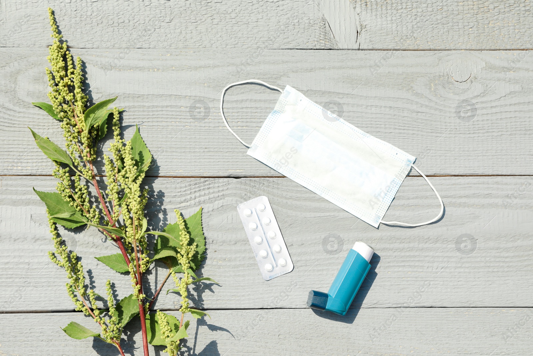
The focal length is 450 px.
What's the distance to the white surgical mask from the camera position (millimetres)? Just the number.
543
Width across the green seed cluster at (70,101), please. In millimetres, please. Just the number.
39
which is larger the inhaler canister or the white surgical mask
white surgical mask
Work out how far the green seed cluster at (70,101) is from the camera's viewpoint. In millimetres, please. Just the number.
508
What is the distance between the camera and the blister pack of pills (millimetres)? Just the number.
534
From end to end, how long is the blister pack of pills (millimetres)? Just the number.
95
What's the distance from my viewpoint to the mask ear loop at (223,102) (millimetres)? Just the number.
542
